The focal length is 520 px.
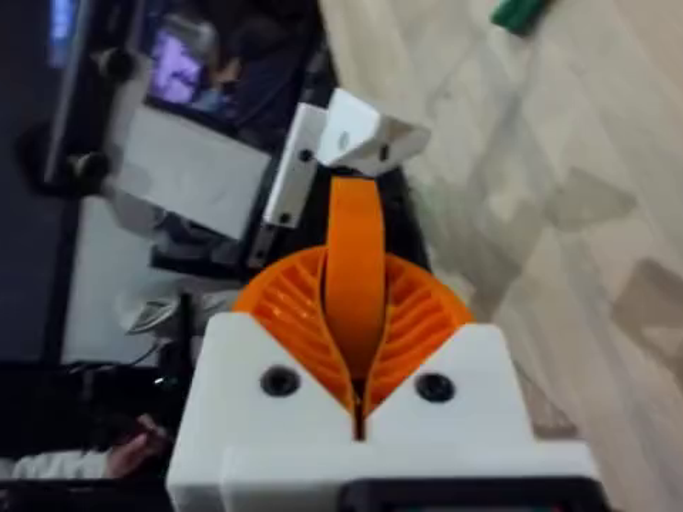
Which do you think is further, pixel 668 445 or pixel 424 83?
pixel 424 83

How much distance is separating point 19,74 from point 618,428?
2153 millimetres

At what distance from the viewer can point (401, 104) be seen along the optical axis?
554 mm

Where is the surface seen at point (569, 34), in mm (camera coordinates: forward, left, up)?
(373, -166, 161)

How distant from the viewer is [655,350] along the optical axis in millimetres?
292

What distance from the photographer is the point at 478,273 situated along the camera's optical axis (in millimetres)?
420

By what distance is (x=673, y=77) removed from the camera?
0.30 meters

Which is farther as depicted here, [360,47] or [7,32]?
[7,32]

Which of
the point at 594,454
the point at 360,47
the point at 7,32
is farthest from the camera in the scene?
the point at 7,32

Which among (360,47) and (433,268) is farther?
(360,47)

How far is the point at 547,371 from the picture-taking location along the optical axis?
1.155ft

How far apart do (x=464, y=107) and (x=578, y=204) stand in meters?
0.16

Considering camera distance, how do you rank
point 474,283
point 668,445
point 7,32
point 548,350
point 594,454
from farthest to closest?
point 7,32 > point 474,283 > point 548,350 > point 594,454 > point 668,445

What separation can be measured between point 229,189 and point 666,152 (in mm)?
264

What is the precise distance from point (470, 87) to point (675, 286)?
250 mm

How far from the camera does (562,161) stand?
1.194ft

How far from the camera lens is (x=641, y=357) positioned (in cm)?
29.8

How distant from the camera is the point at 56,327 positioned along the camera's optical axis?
1616 mm

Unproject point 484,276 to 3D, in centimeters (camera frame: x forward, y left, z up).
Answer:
(41.5, -11.4, -1.6)

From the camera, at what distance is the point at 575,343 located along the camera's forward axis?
336mm

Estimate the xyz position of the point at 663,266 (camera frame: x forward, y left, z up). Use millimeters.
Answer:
(295, -184, -6)

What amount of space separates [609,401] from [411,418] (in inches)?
9.66

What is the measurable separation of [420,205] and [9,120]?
181.9 centimetres
